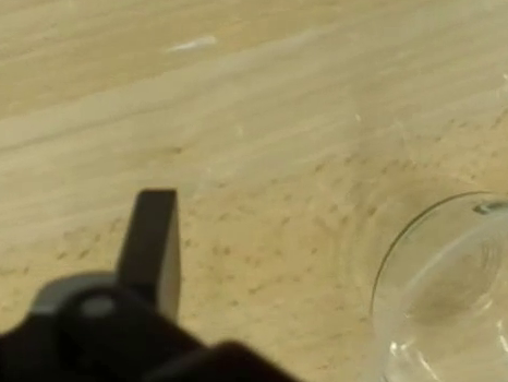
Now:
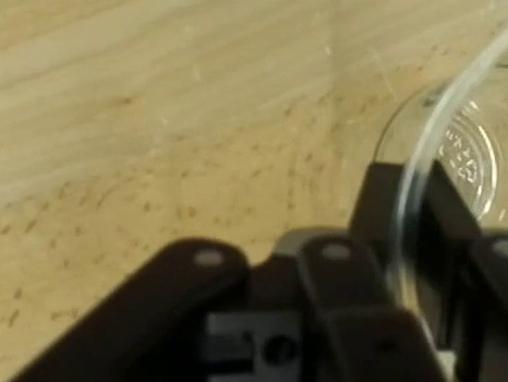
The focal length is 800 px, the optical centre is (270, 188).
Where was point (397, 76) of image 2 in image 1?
[417, 144]
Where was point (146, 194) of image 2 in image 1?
[187, 234]
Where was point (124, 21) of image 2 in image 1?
[180, 81]
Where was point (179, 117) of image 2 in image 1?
[221, 168]
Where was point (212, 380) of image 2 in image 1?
on the gripper
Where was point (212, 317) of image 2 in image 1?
on the gripper
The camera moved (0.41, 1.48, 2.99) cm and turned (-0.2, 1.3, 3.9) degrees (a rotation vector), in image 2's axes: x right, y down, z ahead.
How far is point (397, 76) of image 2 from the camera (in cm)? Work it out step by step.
Match in image 1: (417, 144)
Lens distortion: small
With the camera's turn undone = (417, 144) rotated by (0.2, -1.3, -3.9) degrees = (395, 132)
Disparity in y = 132 - 76 = 56 px
Pixels from centre = 132 - 188 = -56 px
Depth = (focal length * move down - pixels from centre * move ahead) / disparity = (800 * 1.48 - (-56) * 2.99) / 56 = (1184 - (-167.44)) / 56 = 1351.44 / 56 = 24.1 cm
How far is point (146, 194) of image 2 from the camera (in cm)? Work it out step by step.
Match in image 1: (187, 234)
Lens distortion: small
With the camera's turn undone = (187, 234) rotated by (0.2, -1.3, -3.9) degrees = (172, 237)
Disparity in y = 237 - 194 = 43 px
Pixels from centre = 237 - 188 = 49 px
Depth = (focal length * move down - pixels from centre * move ahead) / disparity = (800 * 1.48 - 49 * 2.99) / 43 = (1184 - 146.51) / 43 = 1037.49 / 43 = 24.1 cm
